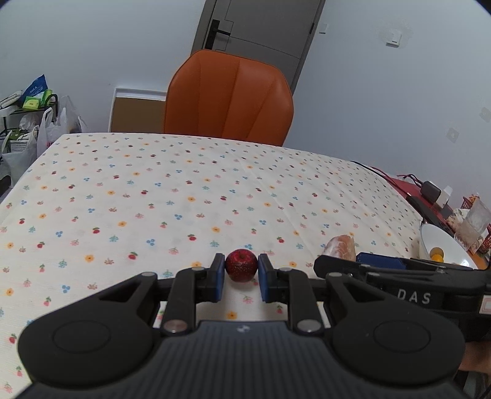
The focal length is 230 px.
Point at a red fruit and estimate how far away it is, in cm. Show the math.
Location: (241, 263)
Endpoints: (241, 249), (241, 282)
Apparent size = 282 − 249 = 33 px
Actual size ≈ 2.3 cm
Distance from the camera = focal length × actual size ÷ apparent size = 230 × 2.3 ÷ 33 = 16.0 cm
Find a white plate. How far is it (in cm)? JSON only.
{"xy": [432, 237], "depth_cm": 28.0}
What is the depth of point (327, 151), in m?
1.366
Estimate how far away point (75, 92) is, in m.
1.177
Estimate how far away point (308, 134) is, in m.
1.542
